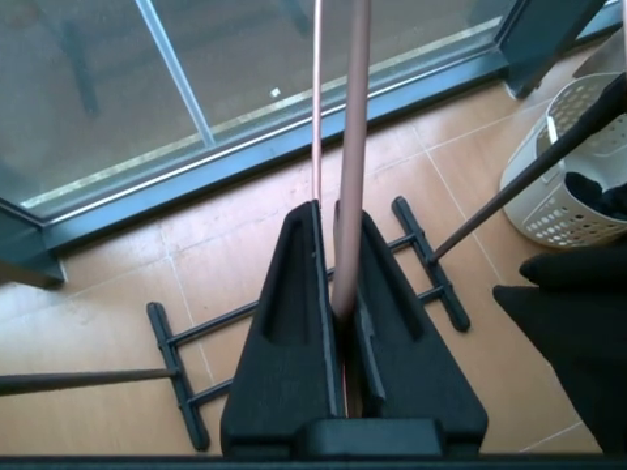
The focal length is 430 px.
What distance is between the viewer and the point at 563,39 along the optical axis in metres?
1.181

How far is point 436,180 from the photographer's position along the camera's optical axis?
138.0 centimetres

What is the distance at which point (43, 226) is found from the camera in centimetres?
126.3

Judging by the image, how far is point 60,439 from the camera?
1.113 metres

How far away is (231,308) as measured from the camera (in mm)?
1239

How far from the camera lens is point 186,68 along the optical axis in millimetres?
991

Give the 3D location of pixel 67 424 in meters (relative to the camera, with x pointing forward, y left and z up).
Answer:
(1.125, 0.677, -0.522)

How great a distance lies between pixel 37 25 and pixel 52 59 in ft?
0.277

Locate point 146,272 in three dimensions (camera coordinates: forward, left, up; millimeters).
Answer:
(1279, 514, -113)

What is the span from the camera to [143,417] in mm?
1132

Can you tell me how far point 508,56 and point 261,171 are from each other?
2.923ft

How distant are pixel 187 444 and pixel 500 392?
0.847m

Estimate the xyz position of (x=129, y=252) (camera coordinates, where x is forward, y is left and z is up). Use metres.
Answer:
(1.301, 0.577, -0.054)

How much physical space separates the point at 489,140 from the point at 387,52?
0.460 meters

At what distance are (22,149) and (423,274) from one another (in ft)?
3.658

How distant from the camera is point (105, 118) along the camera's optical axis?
1.024m

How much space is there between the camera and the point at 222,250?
51.31 inches

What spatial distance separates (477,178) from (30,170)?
130.5cm
